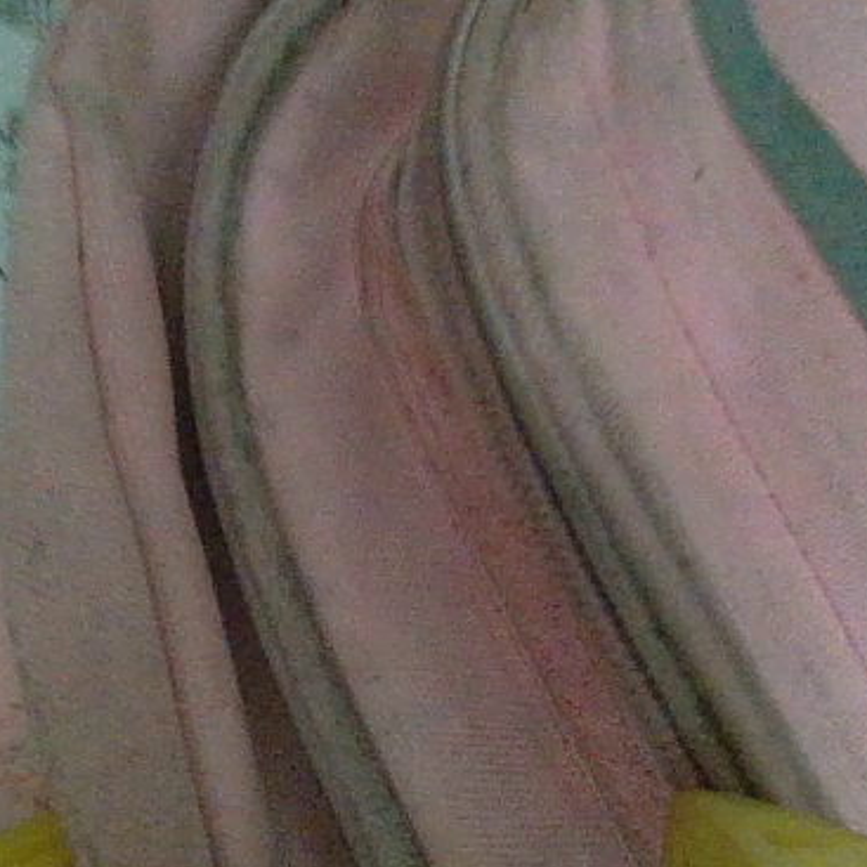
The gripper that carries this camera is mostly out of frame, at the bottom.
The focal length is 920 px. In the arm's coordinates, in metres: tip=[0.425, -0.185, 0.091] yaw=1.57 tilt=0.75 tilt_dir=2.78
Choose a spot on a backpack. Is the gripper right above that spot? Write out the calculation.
Backpack: at (398, 530)
Where the gripper would land: (385, 841)
Error right in the image ≈ 0.002 m
Error up in the image ≈ 0.034 m
Image right, in the arm's axes = (cos(yaw), sin(yaw)) = (cos(1.57), sin(1.57)) = (0.001, 1.000)
Image up, in the arm's axes = (-sin(yaw), cos(yaw)) = (-1.000, 0.001)
Move = error right × image right + error up × image up = 0.002 × (0.001, 1.000) + 0.034 × (-1.000, 0.001) = (-0.034, 0.002) m
New position = tip + move = (0.425, -0.185) + (-0.034, 0.002) = (0.391, -0.183) m
Length of the move = √((-0.034)² + 0.002²) = 0.034 m
Lined up (within 0.02 m)? 0.034 ≥ 0.02, so no
